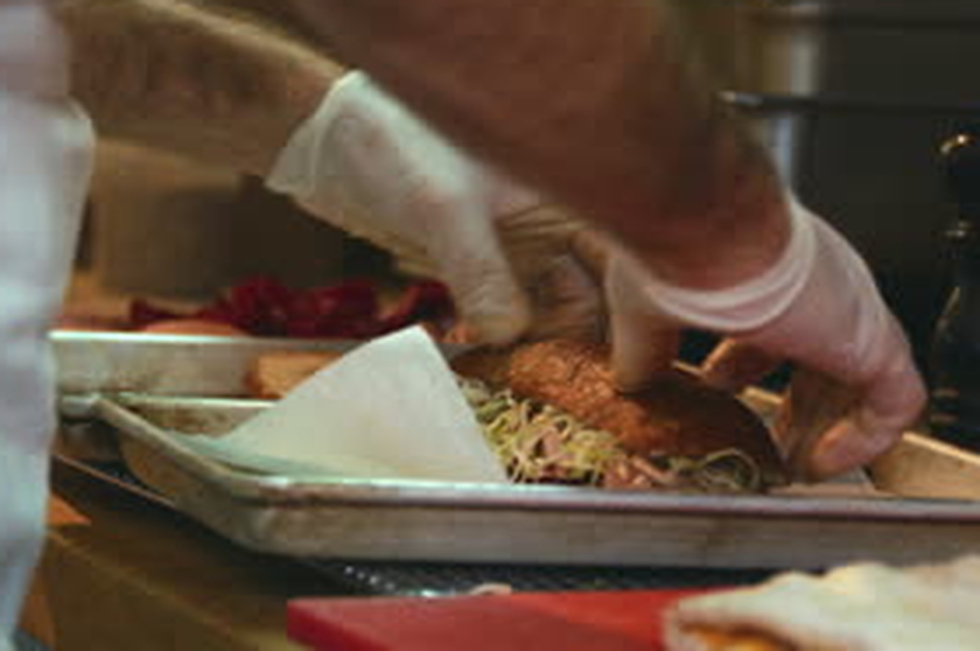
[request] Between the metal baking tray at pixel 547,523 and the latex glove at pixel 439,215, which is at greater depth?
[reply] The latex glove.
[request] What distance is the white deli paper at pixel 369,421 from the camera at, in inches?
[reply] About 66.5 inches.
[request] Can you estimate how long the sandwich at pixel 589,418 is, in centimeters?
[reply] About 24.6 centimeters.
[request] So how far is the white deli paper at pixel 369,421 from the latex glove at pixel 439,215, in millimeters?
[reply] About 180 millimeters.
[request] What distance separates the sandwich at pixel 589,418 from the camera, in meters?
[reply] About 1.727 meters.
